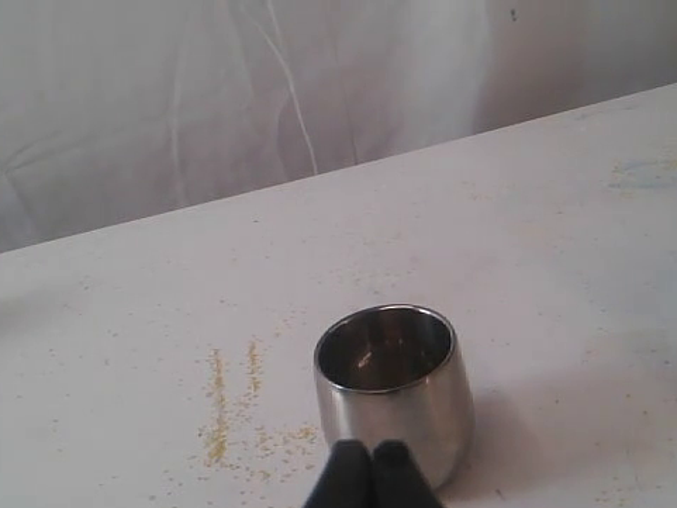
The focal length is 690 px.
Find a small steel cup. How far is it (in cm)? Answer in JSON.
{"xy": [389, 372], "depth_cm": 35.2}
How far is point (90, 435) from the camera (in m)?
0.42
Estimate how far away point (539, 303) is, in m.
0.45
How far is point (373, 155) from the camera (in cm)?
80.0
